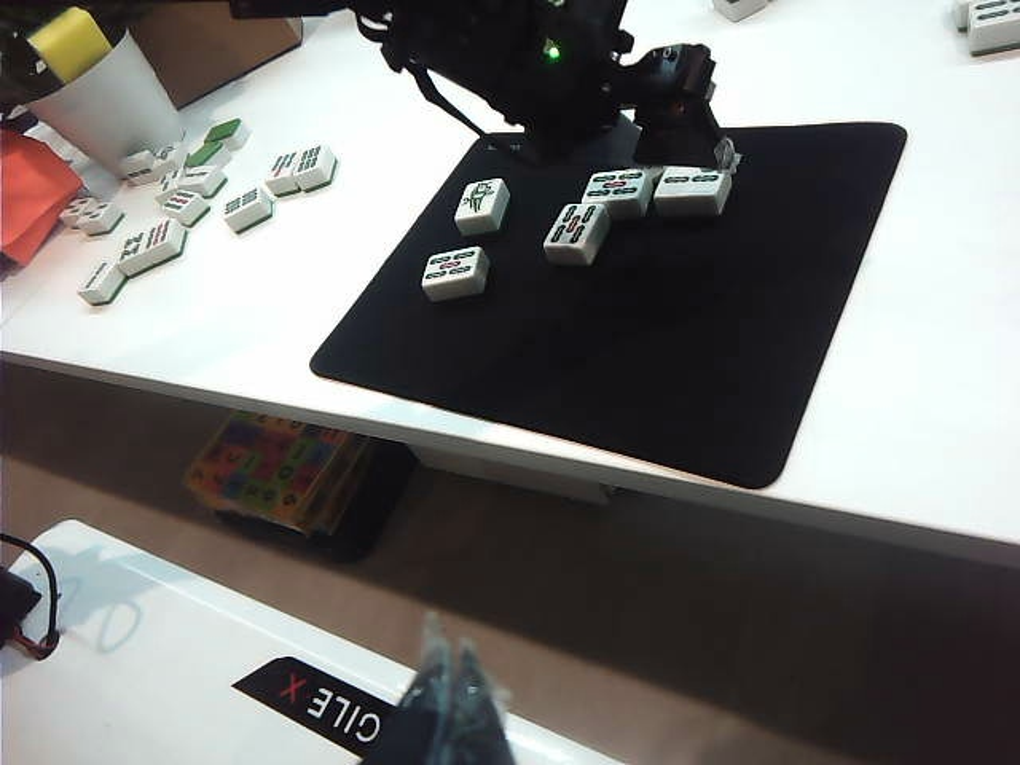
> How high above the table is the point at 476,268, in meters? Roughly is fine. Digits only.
0.02
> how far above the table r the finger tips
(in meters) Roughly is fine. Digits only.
0.25
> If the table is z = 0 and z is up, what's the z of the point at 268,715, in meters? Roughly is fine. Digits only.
0.00
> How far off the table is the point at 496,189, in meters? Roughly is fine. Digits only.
0.02
